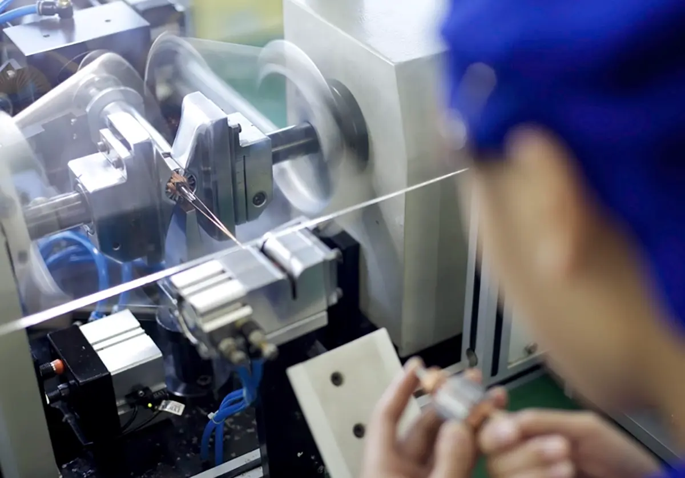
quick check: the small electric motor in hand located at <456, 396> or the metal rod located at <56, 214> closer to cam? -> The small electric motor in hand.
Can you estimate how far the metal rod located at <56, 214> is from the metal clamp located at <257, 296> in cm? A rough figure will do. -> About 24 cm, straight-line.
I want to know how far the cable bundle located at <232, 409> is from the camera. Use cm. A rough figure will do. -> Its depth is about 117 cm.
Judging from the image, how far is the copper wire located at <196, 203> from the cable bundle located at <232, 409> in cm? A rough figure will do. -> I get 20 cm.
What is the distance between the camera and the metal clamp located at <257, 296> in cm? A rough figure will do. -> Roughly 97 cm.
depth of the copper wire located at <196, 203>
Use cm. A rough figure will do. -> Roughly 113 cm.
